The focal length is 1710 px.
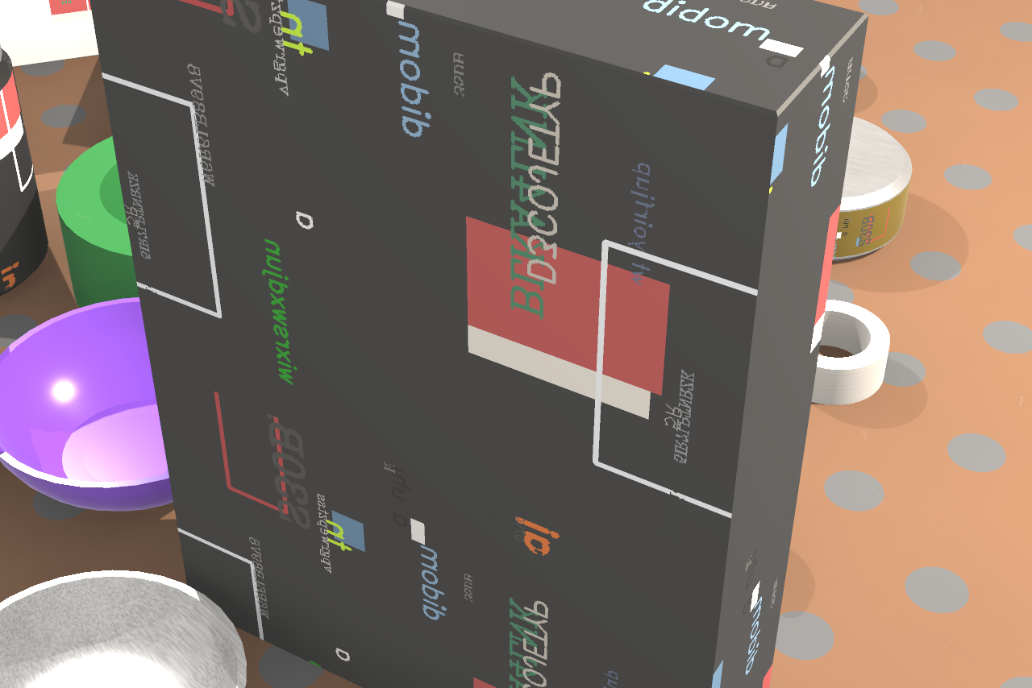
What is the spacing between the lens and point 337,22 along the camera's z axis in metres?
0.428

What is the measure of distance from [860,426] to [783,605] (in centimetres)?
10.8

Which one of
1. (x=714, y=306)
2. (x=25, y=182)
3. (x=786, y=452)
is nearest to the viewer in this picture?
(x=714, y=306)

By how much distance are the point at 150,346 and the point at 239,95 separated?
0.383 feet

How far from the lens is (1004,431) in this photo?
70.0cm

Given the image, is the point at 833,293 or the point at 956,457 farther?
the point at 833,293

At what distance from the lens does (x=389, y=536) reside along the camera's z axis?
53.6 cm

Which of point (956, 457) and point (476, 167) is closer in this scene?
point (476, 167)

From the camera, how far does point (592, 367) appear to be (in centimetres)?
44.8

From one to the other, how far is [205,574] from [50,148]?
1.120ft

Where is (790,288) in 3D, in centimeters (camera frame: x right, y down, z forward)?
(6.9, -1.4, 43.1)

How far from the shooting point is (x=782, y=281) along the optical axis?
0.422 m

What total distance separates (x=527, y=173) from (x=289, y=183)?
3.16 inches

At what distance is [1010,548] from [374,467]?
267mm

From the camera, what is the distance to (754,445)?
1.473ft

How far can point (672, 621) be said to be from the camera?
48.8 centimetres

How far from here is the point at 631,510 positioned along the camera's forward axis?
18.55 inches

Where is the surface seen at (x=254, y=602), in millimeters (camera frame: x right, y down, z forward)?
(-92, 90, 599)

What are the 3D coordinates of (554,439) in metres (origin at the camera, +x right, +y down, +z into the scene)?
(0.011, 0.026, 0.471)

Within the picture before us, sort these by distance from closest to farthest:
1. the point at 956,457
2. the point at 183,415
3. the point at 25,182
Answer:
the point at 183,415 → the point at 956,457 → the point at 25,182

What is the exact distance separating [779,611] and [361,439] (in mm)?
144

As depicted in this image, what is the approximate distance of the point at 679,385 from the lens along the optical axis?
17.16 inches
